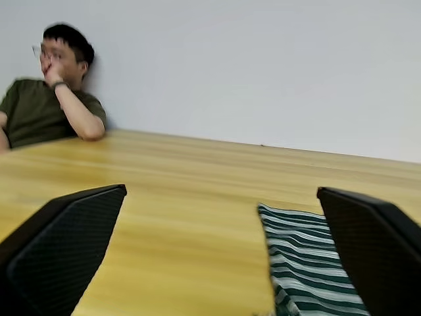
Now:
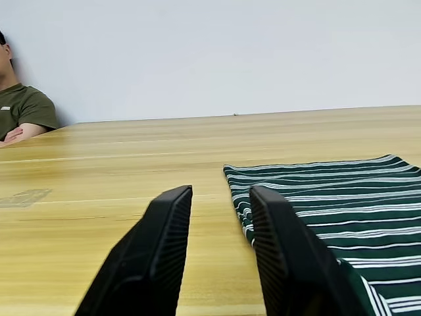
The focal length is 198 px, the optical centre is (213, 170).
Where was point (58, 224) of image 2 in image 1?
hidden
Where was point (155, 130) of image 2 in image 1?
[187, 150]
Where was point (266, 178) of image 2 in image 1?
[298, 226]
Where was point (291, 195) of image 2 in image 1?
[320, 249]
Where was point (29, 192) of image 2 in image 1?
hidden
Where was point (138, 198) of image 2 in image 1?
[176, 222]
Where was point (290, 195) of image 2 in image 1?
[320, 249]
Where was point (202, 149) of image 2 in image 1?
[232, 179]
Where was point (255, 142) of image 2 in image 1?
[283, 181]
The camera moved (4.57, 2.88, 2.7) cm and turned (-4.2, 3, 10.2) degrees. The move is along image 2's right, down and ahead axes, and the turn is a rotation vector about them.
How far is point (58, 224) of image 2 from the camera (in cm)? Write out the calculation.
Match in image 1: hidden, so can't triangulate
Depth by eye ~ 23.5 cm
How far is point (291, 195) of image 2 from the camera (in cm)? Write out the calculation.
Match in image 1: (320, 249)
Lens distortion: small
Without the rotation = (320, 249) rotated by (4.2, -3, -10.2) degrees = (315, 213)
Parallax in x = 315 - 291 = 24 px
Pixels from centre = 315 - 213 = 102 px
Depth = (focal length * move right - pixels from centre * move ahead) / parallax = (198 * 4.57 - 102 * 2.7) / 24 = (904.86 - 275.4) / 24 = 629.46 / 24 = 26.2 cm
